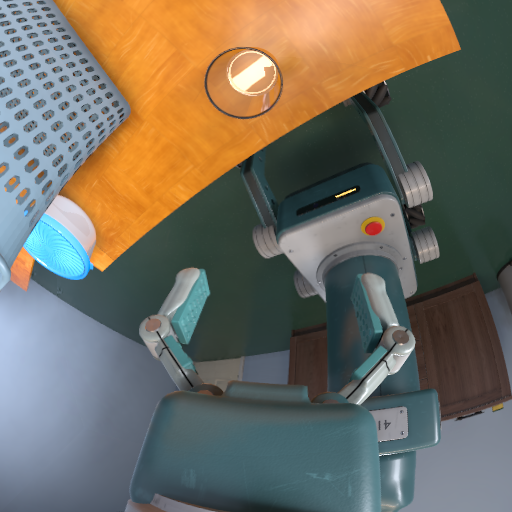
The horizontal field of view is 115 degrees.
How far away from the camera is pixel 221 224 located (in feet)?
3.667

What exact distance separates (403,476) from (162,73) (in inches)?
25.73

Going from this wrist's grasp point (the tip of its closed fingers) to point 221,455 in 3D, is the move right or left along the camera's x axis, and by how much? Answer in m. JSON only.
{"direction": "left", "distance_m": 0.019}

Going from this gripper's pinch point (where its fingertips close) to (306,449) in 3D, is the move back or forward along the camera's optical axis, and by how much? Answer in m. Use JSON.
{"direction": "back", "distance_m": 0.077}

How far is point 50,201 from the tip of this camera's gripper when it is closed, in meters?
0.246

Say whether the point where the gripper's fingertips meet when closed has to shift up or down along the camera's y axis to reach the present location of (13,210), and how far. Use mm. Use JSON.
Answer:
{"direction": "up", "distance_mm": 51}

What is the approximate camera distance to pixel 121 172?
16.24 inches

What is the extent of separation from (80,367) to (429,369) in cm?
302.5

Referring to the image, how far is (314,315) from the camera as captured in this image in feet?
5.500

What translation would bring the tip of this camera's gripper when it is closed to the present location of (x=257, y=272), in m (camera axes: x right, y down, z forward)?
(-0.003, 0.076, 1.244)

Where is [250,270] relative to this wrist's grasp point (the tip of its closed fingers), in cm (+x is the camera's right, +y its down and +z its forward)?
(-4.1, 6.5, 123.6)

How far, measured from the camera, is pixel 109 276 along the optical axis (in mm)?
1602

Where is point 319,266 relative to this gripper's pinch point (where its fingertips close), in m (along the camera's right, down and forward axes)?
(0.126, 0.010, 0.419)

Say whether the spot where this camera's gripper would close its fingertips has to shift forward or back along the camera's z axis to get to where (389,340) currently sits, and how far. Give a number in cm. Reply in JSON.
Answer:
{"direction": "back", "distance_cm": 4.2}

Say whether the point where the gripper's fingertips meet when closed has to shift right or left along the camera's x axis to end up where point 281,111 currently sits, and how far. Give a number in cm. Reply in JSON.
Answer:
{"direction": "right", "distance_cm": 2.4}

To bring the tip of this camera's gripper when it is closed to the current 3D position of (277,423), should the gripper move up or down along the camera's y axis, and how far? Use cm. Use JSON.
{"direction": "down", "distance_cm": 2.5}

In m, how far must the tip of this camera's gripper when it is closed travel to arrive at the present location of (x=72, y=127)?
0.288

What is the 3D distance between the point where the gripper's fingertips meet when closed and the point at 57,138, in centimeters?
27.1

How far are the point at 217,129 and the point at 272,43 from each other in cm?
15.1

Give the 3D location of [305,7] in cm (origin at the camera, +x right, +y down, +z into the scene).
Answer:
(5.9, -29.6, 19.6)
